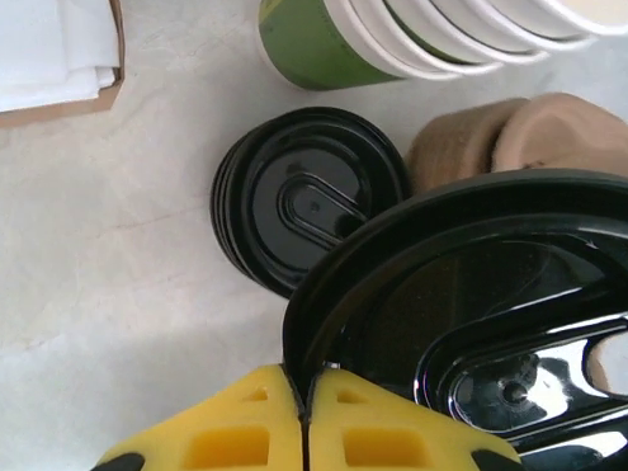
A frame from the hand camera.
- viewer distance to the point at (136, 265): 0.246 m
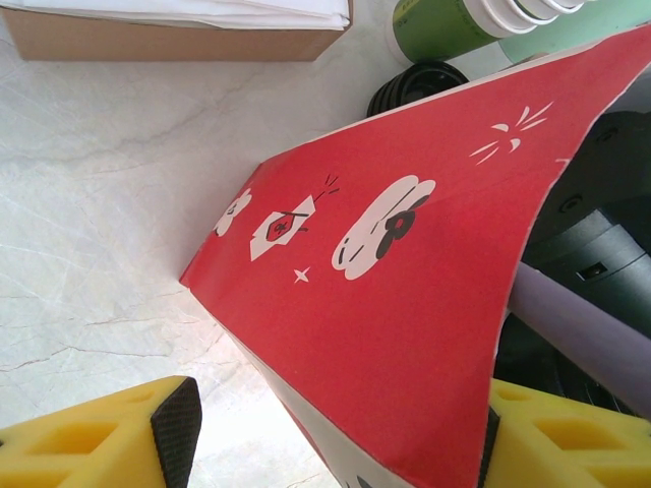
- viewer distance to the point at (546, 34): 0.404 m
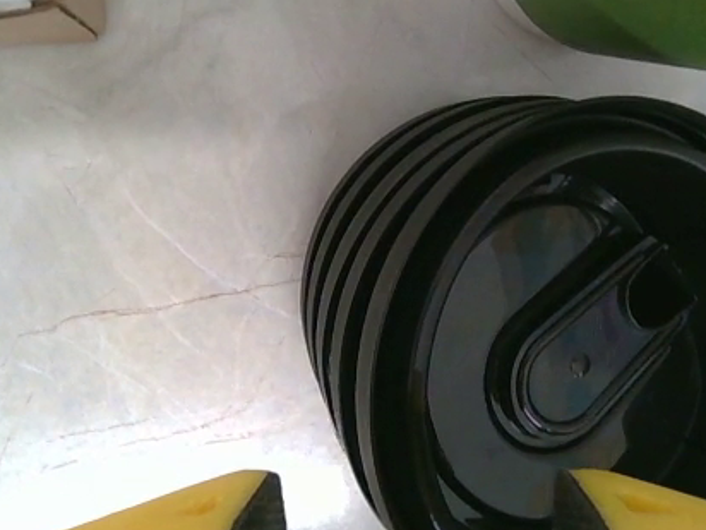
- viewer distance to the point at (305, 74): 0.149 m
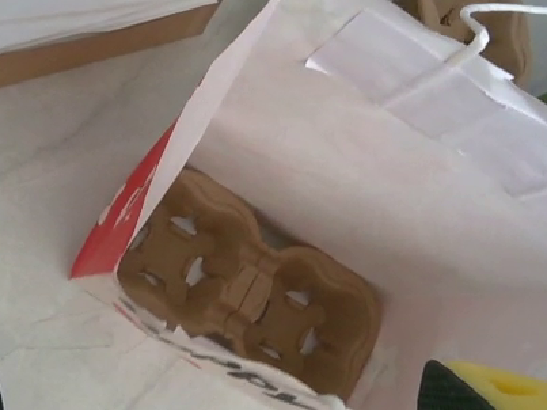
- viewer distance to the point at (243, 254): 0.380 m
